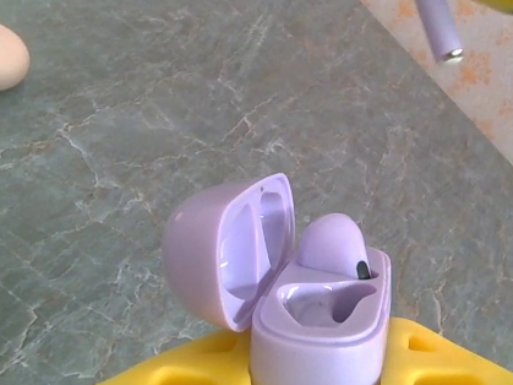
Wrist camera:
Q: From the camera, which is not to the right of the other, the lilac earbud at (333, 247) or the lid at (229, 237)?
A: the lid
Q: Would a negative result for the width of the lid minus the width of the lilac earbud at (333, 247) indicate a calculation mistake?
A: yes
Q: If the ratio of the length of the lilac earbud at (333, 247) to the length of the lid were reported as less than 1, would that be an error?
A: no
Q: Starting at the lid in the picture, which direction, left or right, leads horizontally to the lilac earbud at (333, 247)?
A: right
